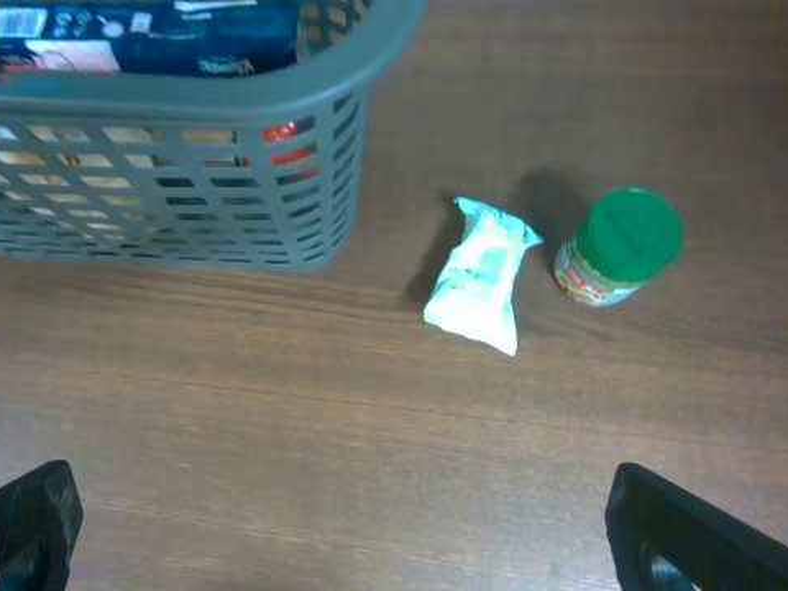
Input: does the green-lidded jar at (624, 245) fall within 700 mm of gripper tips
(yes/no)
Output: yes
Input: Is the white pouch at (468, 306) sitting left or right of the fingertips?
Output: right
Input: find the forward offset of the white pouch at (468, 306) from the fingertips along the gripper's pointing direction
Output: 11.8 in
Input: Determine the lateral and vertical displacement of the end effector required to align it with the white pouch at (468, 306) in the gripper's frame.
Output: right: 3.7 in, down: 4.3 in
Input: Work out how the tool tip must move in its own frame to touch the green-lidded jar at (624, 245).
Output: right: 7.7 in, down: 2.0 in, forward: 11.1 in
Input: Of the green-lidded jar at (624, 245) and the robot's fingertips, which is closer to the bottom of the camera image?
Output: the robot's fingertips
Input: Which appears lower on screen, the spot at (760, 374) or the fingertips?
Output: the fingertips
